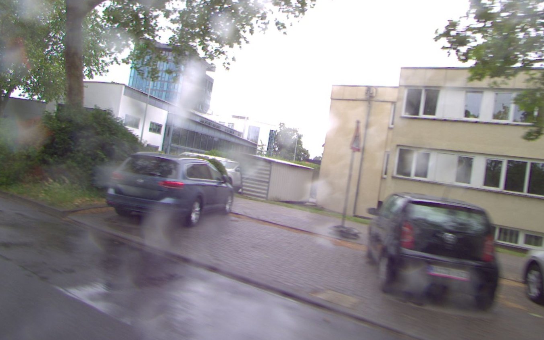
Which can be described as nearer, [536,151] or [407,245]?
[407,245]

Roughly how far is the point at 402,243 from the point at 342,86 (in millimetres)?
19682

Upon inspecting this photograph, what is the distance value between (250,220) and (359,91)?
1489 cm

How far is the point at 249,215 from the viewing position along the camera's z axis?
463 inches

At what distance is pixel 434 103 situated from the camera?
21.4m

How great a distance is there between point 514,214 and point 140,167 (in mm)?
14854

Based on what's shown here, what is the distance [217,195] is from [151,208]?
2.43 m

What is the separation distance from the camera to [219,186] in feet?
33.8

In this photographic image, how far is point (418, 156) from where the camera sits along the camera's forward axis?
60.0 ft

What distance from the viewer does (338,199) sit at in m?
23.8

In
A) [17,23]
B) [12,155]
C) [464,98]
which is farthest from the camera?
[17,23]

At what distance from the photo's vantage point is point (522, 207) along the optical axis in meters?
15.7

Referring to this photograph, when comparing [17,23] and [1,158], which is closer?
[1,158]

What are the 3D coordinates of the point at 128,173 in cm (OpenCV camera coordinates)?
(-287, 7, 814)

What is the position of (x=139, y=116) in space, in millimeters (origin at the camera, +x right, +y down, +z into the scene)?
(-18850, -7324, 57701)

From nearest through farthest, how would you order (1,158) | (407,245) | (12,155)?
(407,245) → (12,155) → (1,158)

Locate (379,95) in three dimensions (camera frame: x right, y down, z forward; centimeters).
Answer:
(633, -419, 2294)

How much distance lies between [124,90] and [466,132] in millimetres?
47074

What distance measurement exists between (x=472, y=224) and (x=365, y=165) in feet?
56.4

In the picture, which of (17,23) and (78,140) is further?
(17,23)

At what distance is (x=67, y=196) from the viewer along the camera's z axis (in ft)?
29.9

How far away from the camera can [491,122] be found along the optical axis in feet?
54.6

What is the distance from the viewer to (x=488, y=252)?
5378 mm
